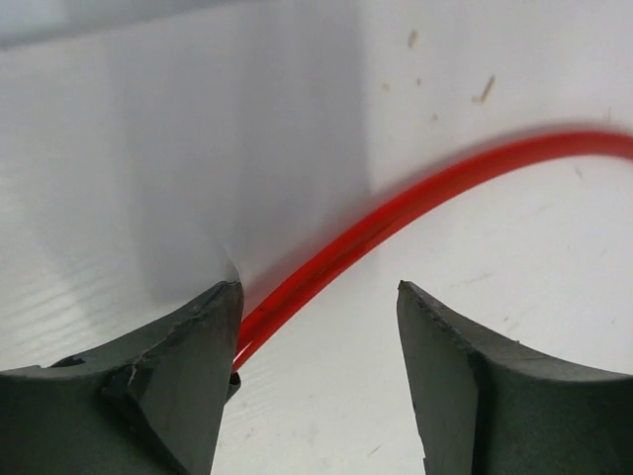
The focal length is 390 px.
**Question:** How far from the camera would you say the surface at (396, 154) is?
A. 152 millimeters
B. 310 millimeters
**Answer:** A

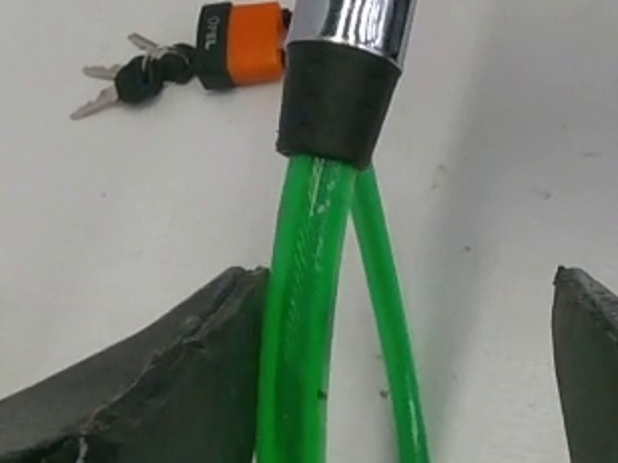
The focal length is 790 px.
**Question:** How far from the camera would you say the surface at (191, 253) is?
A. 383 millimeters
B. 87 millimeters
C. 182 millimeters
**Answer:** A

